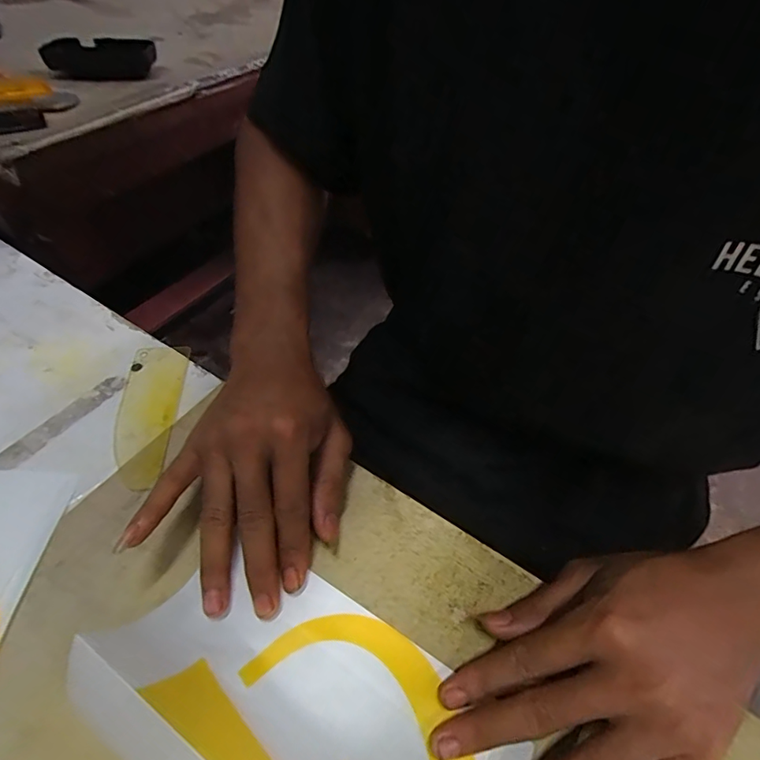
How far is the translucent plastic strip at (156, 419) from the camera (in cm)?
34.1
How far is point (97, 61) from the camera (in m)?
0.496
